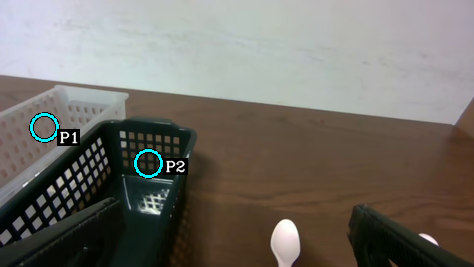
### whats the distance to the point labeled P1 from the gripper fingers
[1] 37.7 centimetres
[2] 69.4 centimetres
[1]

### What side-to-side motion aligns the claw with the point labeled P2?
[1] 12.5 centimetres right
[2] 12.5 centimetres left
[2]

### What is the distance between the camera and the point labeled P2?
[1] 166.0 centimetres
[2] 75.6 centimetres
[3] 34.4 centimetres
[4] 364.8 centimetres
[3]

